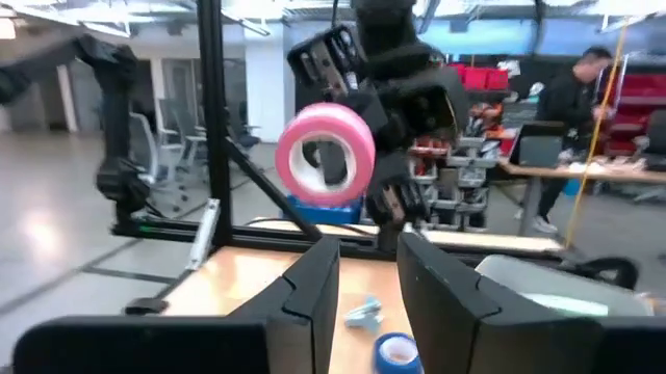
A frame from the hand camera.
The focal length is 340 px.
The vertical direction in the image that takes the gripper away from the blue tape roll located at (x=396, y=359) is up.
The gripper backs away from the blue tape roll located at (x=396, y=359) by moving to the left.
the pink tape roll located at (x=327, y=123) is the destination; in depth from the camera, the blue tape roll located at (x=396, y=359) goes closer
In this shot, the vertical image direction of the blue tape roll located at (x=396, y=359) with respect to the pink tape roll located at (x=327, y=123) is down.
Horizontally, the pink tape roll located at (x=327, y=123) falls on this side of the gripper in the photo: left
